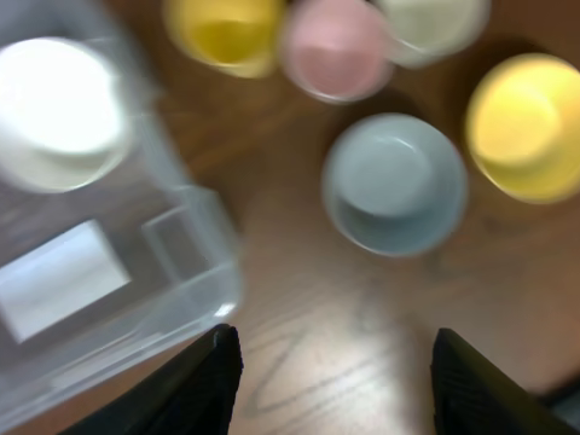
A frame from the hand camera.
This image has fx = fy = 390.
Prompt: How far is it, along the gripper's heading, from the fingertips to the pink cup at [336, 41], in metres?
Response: Approximately 0.267 metres

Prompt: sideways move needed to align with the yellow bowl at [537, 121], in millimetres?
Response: Right: 199 millimetres

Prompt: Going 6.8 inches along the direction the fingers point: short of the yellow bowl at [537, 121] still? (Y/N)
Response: Y

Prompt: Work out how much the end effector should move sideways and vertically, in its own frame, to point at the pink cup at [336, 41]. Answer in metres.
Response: Right: 0.002 metres, up: 0.068 metres

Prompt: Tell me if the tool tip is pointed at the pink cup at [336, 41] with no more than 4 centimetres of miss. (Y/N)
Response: N

